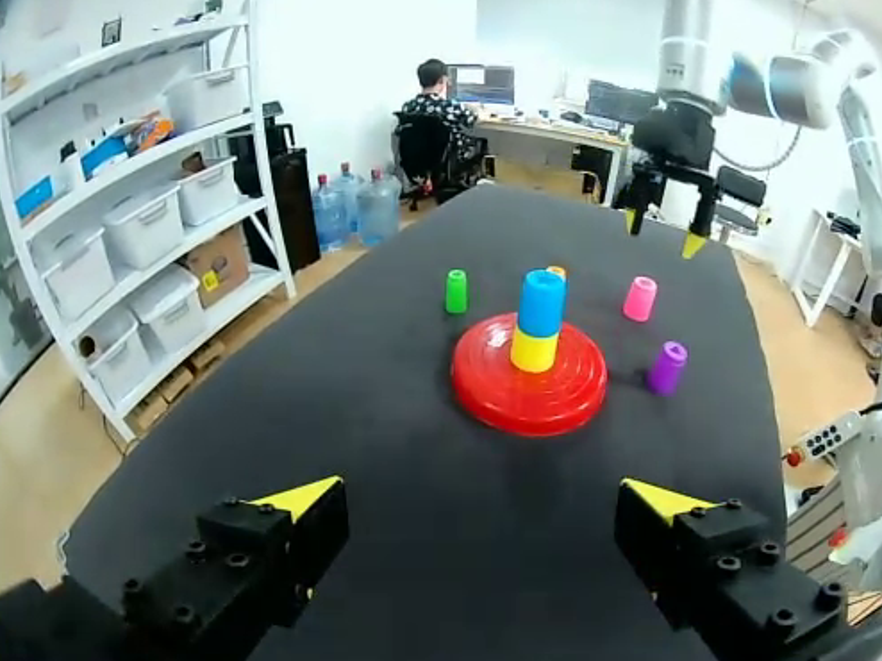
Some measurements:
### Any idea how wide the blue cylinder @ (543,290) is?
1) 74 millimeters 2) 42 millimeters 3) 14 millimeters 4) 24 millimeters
2) 42 millimeters

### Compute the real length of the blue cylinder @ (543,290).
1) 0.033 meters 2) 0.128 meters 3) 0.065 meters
3) 0.065 meters

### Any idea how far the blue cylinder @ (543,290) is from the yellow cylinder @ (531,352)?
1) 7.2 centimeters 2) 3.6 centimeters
1) 7.2 centimeters

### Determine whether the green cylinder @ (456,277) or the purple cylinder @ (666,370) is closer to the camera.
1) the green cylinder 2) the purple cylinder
2) the purple cylinder

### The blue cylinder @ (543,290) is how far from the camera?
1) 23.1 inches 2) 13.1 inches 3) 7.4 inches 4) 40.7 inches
2) 13.1 inches

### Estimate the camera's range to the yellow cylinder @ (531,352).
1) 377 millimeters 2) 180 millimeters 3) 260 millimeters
1) 377 millimeters

